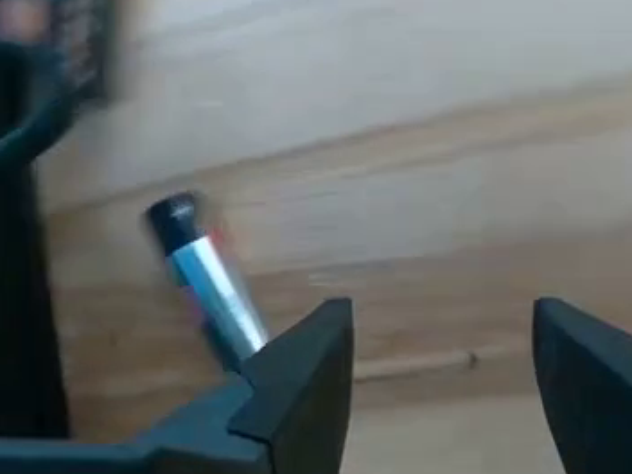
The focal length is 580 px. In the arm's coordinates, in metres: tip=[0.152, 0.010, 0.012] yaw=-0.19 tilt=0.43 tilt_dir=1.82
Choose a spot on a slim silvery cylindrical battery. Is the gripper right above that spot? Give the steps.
Slim silvery cylindrical battery: pixel (234, 325)
Where the gripper would land: (465, 311)
Offset right in the picture ~ -0.056 m
Offset up in the picture ~ -0.004 m
Picture right, in the arm's axes = (cos(yaw), sin(yaw)) = (cos(-0.19), sin(-0.19)) = (0.982, -0.189)
Picture up, in the arm's axes = (-sin(yaw), cos(yaw)) = (0.189, 0.982)
Move = offset right * picture right + offset up * picture up = -0.056 * (0.982, -0.189) + (-0.004) * (0.189, 0.982) = (-0.056, 0.007) m
Target = tip + move = (0.152, 0.010) + (-0.056, 0.007) = (0.096, 0.017) m
Length of the move = sqrt((-0.056)**2 + 0.007**2) = 0.056 m
Lined up (within 0.02 m)? 0.056 >= 0.02, so no
